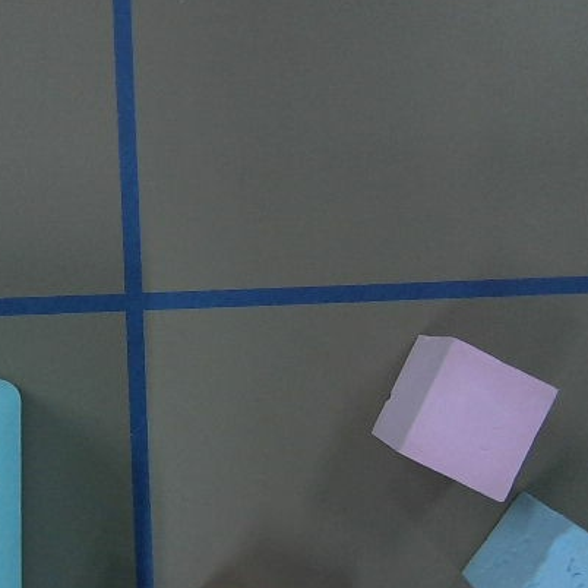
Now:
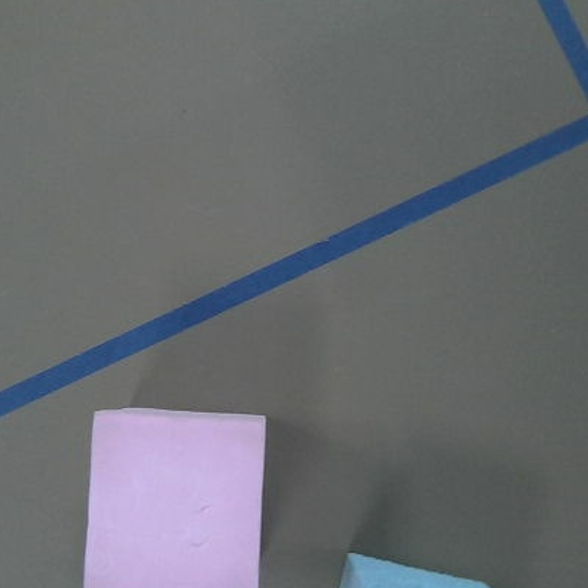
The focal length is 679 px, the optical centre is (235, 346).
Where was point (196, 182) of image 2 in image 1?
[532, 196]
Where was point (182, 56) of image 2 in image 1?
[561, 101]
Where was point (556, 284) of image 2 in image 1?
out of view
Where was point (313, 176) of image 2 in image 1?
out of view
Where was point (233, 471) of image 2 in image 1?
[524, 411]
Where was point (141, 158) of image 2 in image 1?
[501, 162]
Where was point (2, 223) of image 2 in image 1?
[385, 165]
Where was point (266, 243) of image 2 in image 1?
[559, 261]
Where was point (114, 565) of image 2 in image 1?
[426, 440]
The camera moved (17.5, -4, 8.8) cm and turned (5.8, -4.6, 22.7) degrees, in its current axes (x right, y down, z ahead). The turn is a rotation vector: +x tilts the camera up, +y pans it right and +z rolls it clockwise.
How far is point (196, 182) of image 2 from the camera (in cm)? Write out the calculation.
Same point in image 1: (532, 196)
Lens distortion: small
With the camera's turn undone = (532, 196) rotated by (-5.8, 4.6, -22.7) degrees = (520, 147)
Shift in x = 520 - 196 = 324 px
Pixels from centre = 520 - 235 = 285 px
Depth = (focal length * move right - pixels from centre * move ahead) / shift = (679 * 17.5 - 285 * 8.8) / 324 = (11882.5 - 2508) / 324 = 9374.5 / 324 = 28.9 cm
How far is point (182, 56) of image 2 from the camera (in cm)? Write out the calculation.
Same point in image 1: (561, 101)
Lens distortion: small
With the camera's turn undone = (561, 101) rotated by (-5.8, 4.6, -22.7) degrees = (506, 52)
Shift in x = 506 - 182 = 324 px
Pixels from centre = 506 - 235 = 271 px
Depth = (focal length * move right - pixels from centre * move ahead) / shift = (679 * 17.5 - 271 * 8.8) / 324 = (11882.5 - 2384.8) / 324 = 9497.7 / 324 = 29.3 cm
